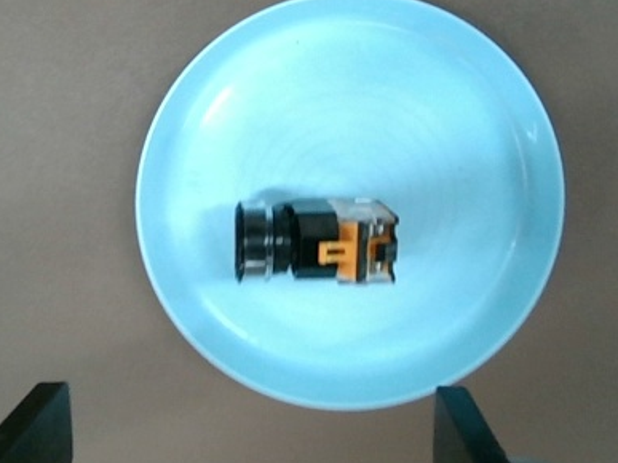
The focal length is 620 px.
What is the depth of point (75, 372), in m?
0.304
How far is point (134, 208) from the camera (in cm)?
26.7
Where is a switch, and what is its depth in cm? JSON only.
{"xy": [320, 241], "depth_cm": 24.9}
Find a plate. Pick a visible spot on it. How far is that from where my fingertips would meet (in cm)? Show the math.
Where the fingertips would meet: pixel (252, 419), depth ≈ 16.4 cm
Plate: pixel (446, 98), depth ≈ 27.2 cm
Forward = object depth - fingertip depth = 27.2 - 16.4 = 10.8 cm
Right of the fingertips ≈ 7.9 cm
Down from the fingertips ≈ -10.1 cm
Distance = √(forward² + right² + down²) = √(10.8² + 7.9² + (-10.1)²) = 16.8 cm
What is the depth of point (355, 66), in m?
0.270
